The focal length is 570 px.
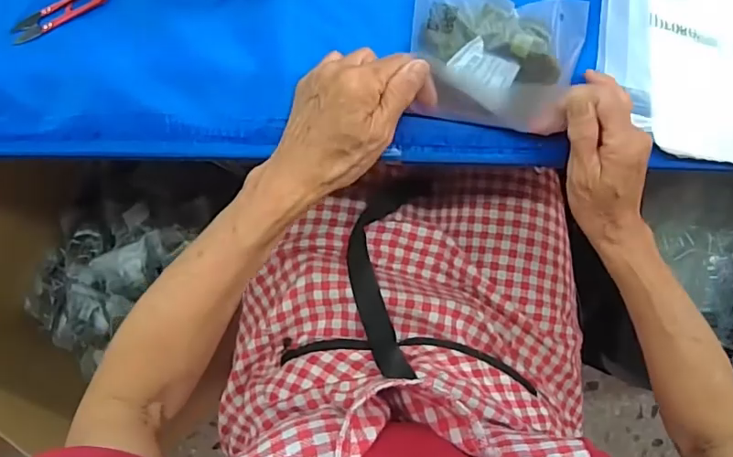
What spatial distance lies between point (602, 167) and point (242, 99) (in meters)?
0.266

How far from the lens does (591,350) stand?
79.2 cm

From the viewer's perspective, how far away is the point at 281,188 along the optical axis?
36.0 centimetres

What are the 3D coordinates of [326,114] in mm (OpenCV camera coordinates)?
(-26, -72, 351)

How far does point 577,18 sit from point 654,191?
2.156 feet

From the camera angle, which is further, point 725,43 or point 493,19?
point 725,43

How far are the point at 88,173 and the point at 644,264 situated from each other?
3.151ft

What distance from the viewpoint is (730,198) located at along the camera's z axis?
91.6 cm

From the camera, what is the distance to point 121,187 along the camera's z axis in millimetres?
968

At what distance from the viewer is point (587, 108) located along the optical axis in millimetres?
344

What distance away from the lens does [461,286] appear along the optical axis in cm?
57.2

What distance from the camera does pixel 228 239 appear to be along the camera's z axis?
0.362m

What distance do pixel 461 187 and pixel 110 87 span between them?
377mm

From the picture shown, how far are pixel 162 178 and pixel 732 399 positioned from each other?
906 mm

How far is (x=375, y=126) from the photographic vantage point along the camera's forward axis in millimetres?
352

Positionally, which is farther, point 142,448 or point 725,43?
point 725,43

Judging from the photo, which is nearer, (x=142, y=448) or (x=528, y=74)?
(x=142, y=448)

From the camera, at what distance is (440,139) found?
414 millimetres

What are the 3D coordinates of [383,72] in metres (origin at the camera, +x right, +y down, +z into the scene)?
(0.011, -0.099, 0.350)

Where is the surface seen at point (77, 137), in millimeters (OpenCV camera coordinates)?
(-237, -71, 416)

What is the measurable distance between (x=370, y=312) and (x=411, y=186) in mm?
190
